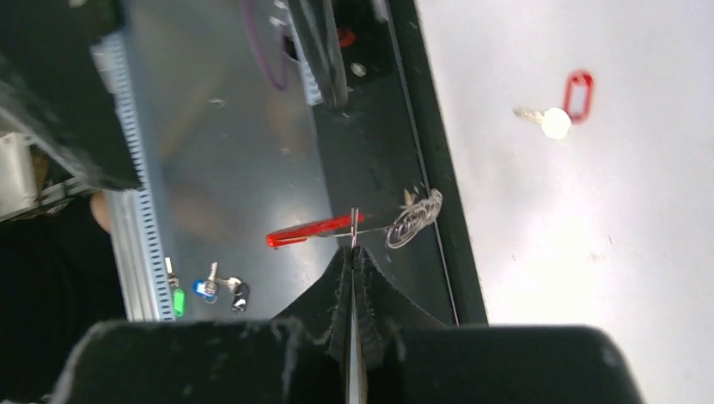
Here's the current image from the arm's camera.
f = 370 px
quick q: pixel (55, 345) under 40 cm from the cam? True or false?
False.
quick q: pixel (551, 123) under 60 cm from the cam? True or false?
True.
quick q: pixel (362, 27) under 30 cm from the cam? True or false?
False.
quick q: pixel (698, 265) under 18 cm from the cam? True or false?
False.
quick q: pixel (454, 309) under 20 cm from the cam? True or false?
False.
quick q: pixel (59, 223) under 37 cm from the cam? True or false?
False.
